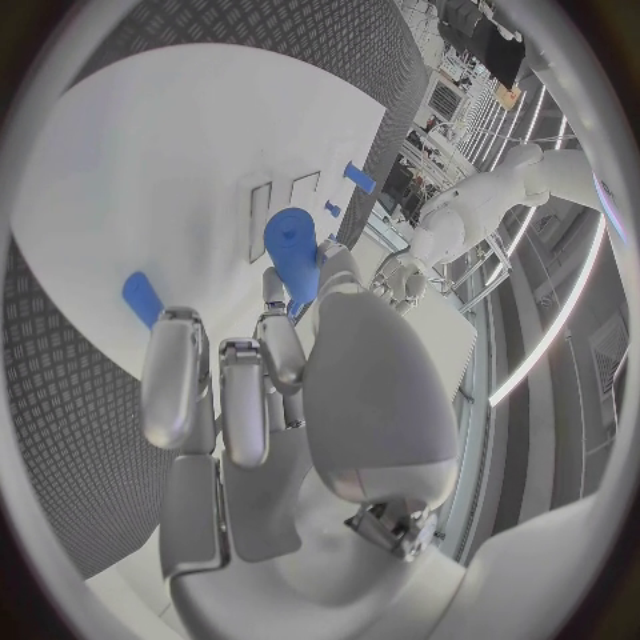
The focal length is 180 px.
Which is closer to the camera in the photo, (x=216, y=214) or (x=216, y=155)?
(x=216, y=155)

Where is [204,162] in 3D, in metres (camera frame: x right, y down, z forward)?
(-0.056, -0.065, 0.068)

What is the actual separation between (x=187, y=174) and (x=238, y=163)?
0.033 metres

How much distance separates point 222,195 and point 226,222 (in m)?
0.017

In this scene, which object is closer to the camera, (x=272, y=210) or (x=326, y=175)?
(x=272, y=210)

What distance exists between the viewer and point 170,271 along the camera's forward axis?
84 mm

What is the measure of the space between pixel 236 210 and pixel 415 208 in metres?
1.872

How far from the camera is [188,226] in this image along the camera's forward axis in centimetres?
8.1

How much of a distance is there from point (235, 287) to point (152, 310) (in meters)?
0.088

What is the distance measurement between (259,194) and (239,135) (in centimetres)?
3.4

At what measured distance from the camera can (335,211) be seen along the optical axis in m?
0.219

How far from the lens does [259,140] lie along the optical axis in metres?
0.088

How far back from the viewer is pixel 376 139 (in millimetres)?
257

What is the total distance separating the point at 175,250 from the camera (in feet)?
0.265

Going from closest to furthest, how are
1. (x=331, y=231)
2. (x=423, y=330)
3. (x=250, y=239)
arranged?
(x=250, y=239) → (x=331, y=231) → (x=423, y=330)

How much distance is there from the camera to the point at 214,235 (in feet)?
0.335

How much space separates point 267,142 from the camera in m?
0.093

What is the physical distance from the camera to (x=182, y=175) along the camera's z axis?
0.062 metres

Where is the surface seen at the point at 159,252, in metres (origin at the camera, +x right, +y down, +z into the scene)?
(-0.083, -0.029, 0.072)

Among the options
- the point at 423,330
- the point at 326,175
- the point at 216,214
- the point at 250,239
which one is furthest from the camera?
the point at 423,330

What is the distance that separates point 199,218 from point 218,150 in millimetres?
33

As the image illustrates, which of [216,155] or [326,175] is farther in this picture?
[326,175]

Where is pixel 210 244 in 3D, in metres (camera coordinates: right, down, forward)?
(-0.069, -0.040, 0.103)
